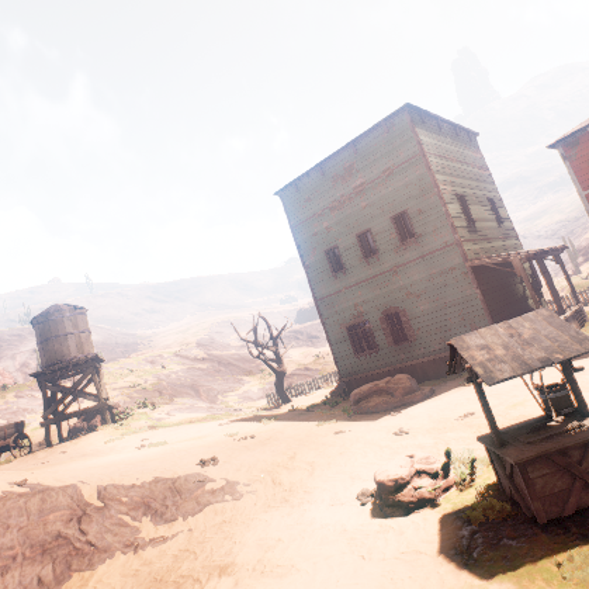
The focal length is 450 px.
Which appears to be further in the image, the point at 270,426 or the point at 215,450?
the point at 270,426

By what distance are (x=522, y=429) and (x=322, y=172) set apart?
55.7 ft

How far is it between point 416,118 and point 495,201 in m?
7.11

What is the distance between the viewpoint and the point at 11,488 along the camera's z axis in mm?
10850

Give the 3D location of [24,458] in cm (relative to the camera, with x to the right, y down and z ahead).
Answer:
(-1141, 686, 2007)

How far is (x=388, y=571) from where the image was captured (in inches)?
230

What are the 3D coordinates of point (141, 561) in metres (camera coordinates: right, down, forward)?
(-2.94, 5.11, 9.26)

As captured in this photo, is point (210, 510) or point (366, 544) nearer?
point (366, 544)

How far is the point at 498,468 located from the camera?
264 inches

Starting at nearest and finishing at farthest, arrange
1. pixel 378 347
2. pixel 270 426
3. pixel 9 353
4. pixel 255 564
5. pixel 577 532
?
pixel 577 532 < pixel 255 564 < pixel 270 426 < pixel 378 347 < pixel 9 353

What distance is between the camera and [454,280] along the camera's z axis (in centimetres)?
1789

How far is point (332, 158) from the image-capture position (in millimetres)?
21013

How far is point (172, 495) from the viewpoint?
36.0 feet

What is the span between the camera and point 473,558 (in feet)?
18.1

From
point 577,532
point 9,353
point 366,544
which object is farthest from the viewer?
point 9,353

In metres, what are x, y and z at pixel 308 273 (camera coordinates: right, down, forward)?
(0.75, -1.16, 22.94)

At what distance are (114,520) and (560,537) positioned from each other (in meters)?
8.77

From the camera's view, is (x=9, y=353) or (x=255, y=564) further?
(x=9, y=353)

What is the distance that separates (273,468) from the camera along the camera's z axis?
1142cm

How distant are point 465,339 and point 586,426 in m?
1.81

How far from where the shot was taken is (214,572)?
25.1 ft

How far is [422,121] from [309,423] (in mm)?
13421

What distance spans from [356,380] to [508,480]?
1578 centimetres
